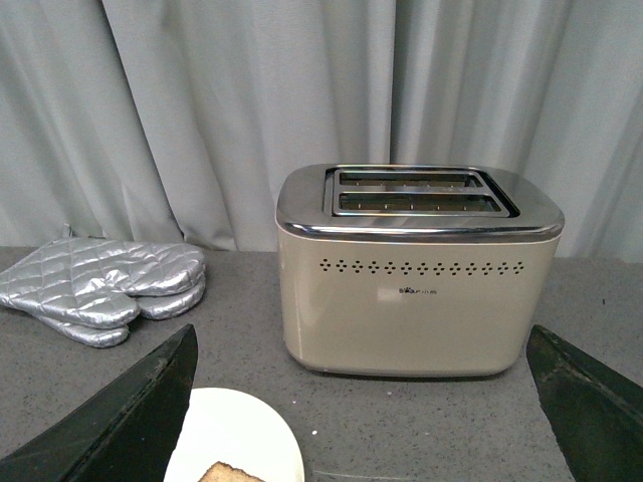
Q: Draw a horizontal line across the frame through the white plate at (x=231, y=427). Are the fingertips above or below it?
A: above
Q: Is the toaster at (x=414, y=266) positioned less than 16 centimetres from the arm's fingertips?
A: no
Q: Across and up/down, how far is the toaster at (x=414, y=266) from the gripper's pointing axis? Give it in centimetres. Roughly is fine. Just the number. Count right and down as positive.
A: (7, 11)
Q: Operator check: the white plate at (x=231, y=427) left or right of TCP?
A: left
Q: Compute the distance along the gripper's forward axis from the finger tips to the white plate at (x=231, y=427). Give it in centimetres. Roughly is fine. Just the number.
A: 15
